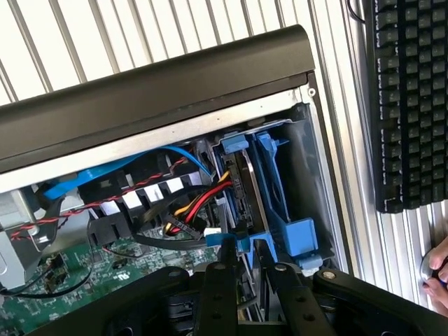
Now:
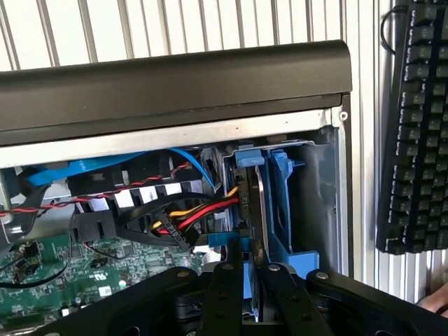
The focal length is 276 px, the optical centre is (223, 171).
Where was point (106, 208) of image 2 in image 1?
[117, 210]
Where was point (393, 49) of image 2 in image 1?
[362, 18]
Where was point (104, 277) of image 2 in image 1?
[127, 276]
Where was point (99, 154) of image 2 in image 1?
[102, 161]
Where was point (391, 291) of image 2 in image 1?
[398, 249]
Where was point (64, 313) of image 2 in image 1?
hidden
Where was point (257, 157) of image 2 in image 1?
[242, 142]
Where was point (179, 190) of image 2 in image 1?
[180, 184]
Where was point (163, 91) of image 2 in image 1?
[148, 97]
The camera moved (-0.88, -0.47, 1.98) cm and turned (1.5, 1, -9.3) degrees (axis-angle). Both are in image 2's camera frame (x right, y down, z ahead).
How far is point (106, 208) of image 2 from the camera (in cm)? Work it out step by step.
Match in image 1: (117, 210)
Lens distortion: small
Without the rotation = (117, 210) rotated by (-1.5, -1, 9.3) degrees = (106, 199)
Parallax in y = 199 − 208 = -9 px, too small to triangulate
Depth ≈ 22.9 cm
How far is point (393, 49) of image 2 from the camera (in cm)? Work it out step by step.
Match in image 1: (362, 18)
Lens distortion: small
Without the rotation = (362, 18) rotated by (-1.5, -1, 9.3) degrees = (376, 52)
Parallax in x = 376 − 393 = -17 px
Pixels from centre = 376 − 223 = 153 px
Depth = (focal length × move right − pixels from centre × move ahead) ÷ parallax = (276 × (-0.88) − 153 × 1.98) ÷ (-17) = (-242.88 − 302.94) ÷ (-17) = -545.82 ÷ (-17) = 32.1 cm
